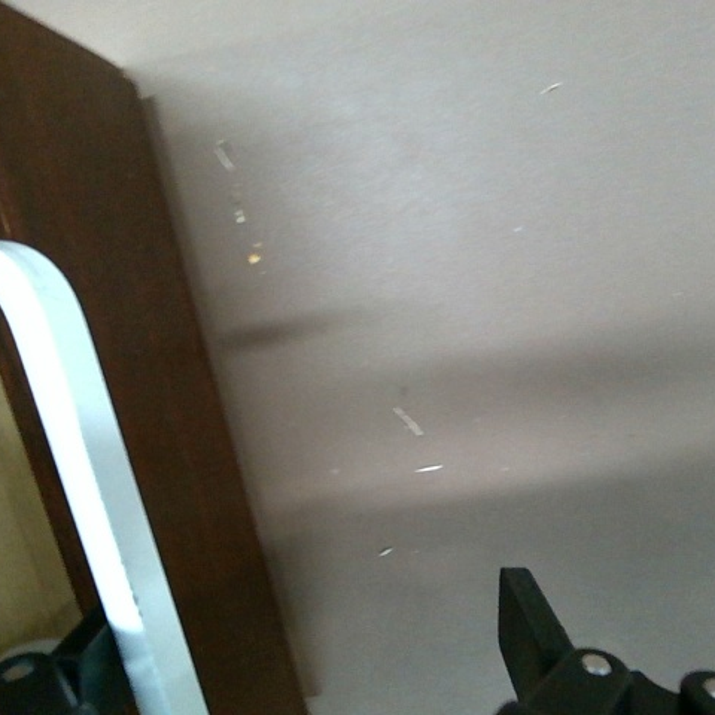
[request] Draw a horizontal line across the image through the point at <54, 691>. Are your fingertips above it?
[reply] yes
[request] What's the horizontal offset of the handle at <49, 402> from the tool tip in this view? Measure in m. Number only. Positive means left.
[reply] 0.054
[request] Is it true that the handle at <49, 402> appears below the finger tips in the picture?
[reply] no
